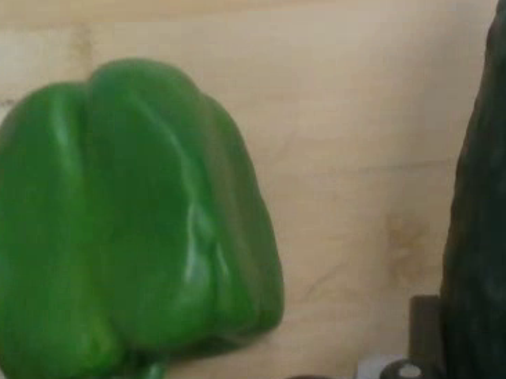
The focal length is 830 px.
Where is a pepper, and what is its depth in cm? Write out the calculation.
Position in the image: (129, 253)
Endpoints: (65, 84), (162, 376)
Apparent size = √((162 − 65)² + (376 − 84)²) = 308 px
Physical size ≈ 8.1 cm
Depth = focal length × physical size ÷ apparent size = 830 × 8.1 ÷ 308 = 21.8 cm
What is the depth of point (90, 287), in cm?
19.9
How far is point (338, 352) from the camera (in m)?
0.256
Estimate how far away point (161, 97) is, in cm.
21.6
